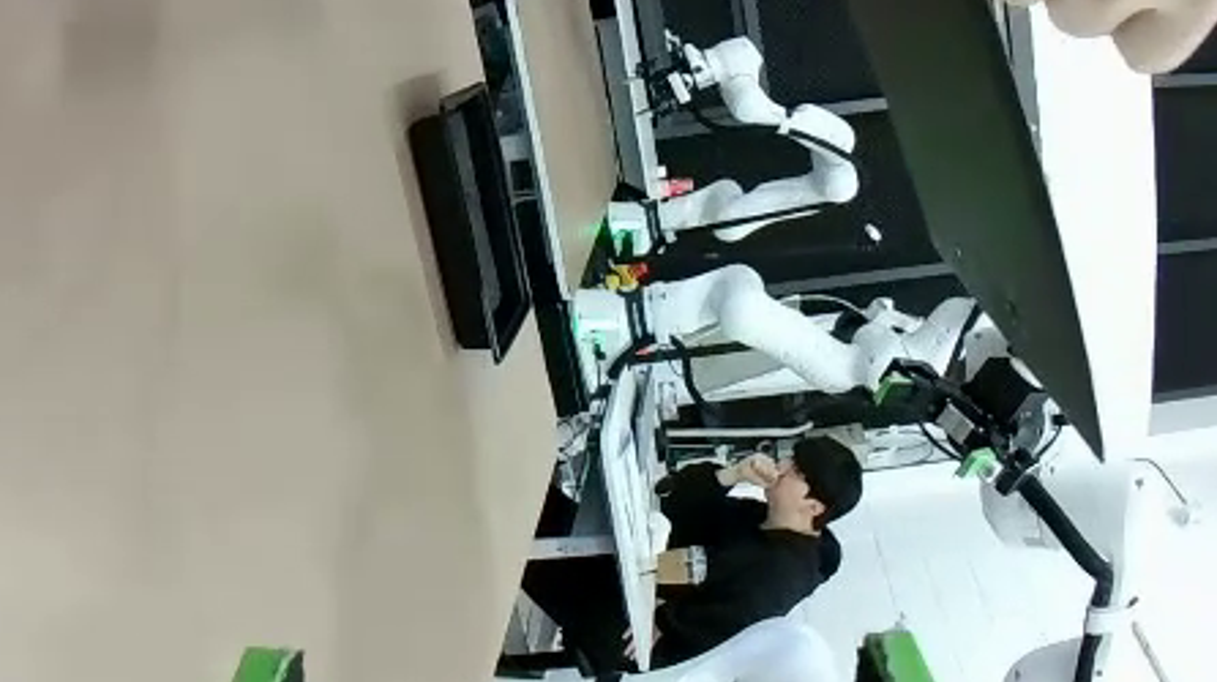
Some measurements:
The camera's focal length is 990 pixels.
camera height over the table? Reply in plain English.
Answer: The camera is at 8.0 inches.
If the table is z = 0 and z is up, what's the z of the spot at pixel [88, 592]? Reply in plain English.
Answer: Its height is 0.0 inches.
